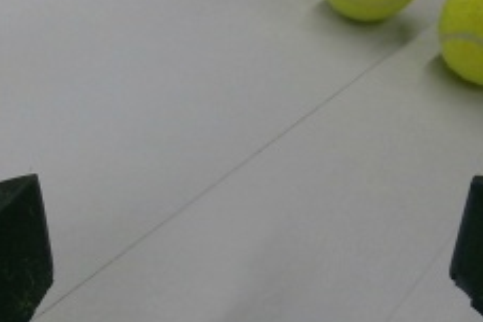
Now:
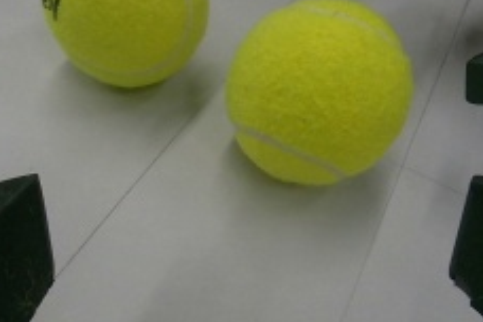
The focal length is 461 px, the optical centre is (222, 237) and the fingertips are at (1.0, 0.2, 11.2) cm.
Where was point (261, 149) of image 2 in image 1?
[464, 47]
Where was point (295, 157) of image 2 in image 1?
out of view
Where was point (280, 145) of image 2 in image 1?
[480, 40]
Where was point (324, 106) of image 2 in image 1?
out of view
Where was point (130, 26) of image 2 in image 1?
out of view
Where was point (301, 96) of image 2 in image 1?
out of view
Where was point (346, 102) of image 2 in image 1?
out of view
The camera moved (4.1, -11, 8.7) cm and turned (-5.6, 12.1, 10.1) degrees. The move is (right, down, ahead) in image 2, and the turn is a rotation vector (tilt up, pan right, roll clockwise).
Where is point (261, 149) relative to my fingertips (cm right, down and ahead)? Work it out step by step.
Same point in image 1: (464, 47)
Lens distortion: small
Without the rotation = (464, 47) rotated by (5.6, -12.1, -10.1) degrees = (321, -22)
Parallax in y = -22 - 149 = -171 px
Pixels from centre = -22 - 237 = -259 px
Depth = (focal length * move down - pixels from centre * move ahead) / parallax = (461 * (-11) - (-259) * 8.7) / (-171) = (-5071 - (-2253.3)) / (-171) = -2817.7 / (-171) = 16.5 cm
Right of the camera = (x - centre x) * depth / focal length = (261 - 222) * 16.5 / 461 = 1.4 cm
Down from the camera = (y - centre y) * depth / focal length = (149 - 237) * 16.5 / 461 = -3.1 cm
From the fingertips = (right, down, depth) - fingertips = (1.4, -3.1, 16.5) - (1.0, 0.2, 11.2) = (0.4, -3.3, 5.3) cm
If I closed now, would that point be between the fingertips? no
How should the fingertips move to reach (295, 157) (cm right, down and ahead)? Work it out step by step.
Same point in image 1: out of view, so can't triangulate
Depth by eye: about 15.8 cm
Right of the camera = (x - centre x) * depth / focal length = (295 - 222) * 15.8 / 461 = 2.5 cm
Down from the camera = (y - centre y) * depth / focal length = (157 - 237) * 15.8 / 461 = -2.7 cm
From the fingertips = (right, down, depth) - fingertips = (2.5, -2.7, 15.8) - (1.0, 0.2, 11.2) = (1.5, -2.9, 4.6) cm
If I closed now, would that point be between the fingertips? no
